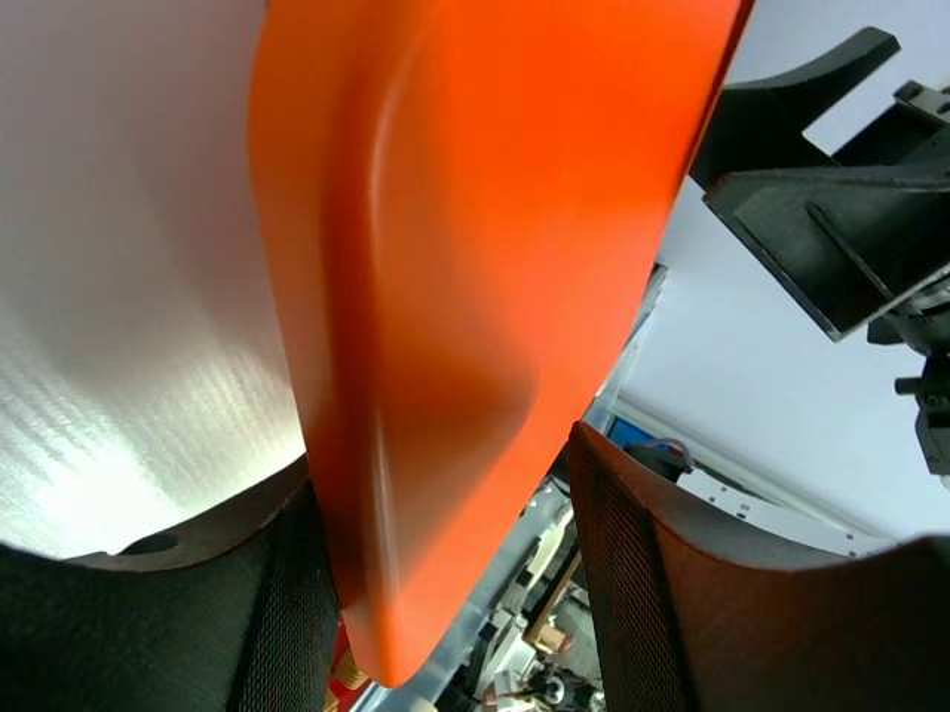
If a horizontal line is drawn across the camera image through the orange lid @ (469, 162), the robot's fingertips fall below it.
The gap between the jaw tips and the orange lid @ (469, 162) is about 9.1 cm.
